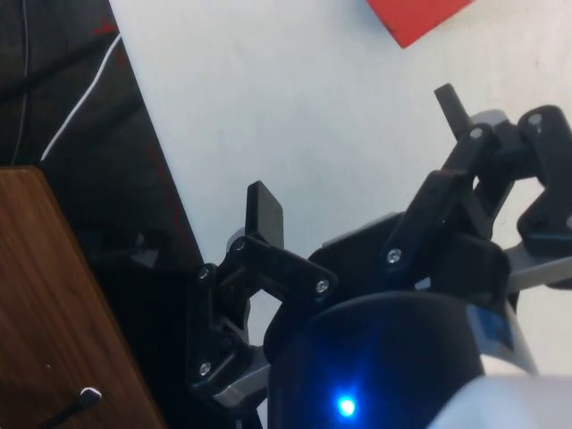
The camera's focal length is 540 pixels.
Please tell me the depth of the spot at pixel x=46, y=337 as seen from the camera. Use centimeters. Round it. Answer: 84 cm
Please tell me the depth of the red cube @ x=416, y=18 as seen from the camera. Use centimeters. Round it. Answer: 35 cm
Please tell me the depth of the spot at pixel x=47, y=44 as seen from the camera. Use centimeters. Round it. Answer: 118 cm
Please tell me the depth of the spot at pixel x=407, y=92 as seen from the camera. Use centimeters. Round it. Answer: 43 cm
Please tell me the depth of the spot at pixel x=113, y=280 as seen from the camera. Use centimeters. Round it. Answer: 79 cm
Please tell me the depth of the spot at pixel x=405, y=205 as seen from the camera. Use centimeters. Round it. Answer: 49 cm
